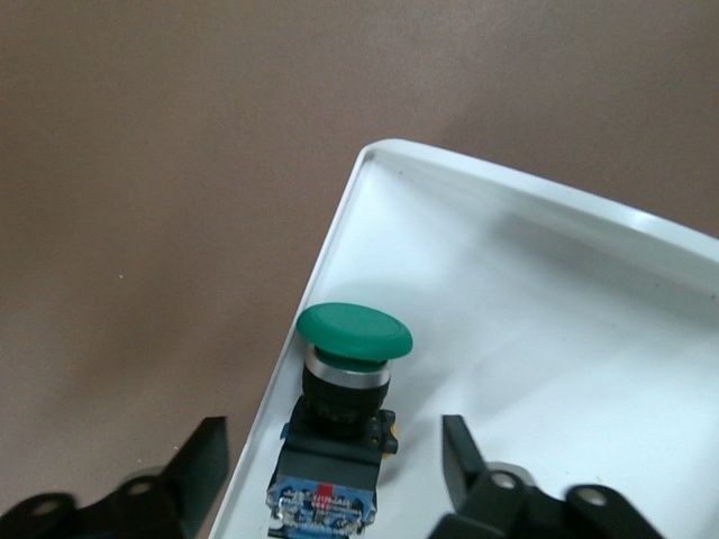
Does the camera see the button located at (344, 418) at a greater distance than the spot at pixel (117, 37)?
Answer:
nope
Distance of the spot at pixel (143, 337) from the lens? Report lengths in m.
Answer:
0.253 m
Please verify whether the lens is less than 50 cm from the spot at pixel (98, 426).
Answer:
yep
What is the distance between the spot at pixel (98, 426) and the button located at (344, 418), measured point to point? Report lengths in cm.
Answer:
20.9 cm
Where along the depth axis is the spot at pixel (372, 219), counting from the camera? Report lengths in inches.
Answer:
6.4 in
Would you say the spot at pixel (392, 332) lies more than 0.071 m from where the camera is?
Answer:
yep
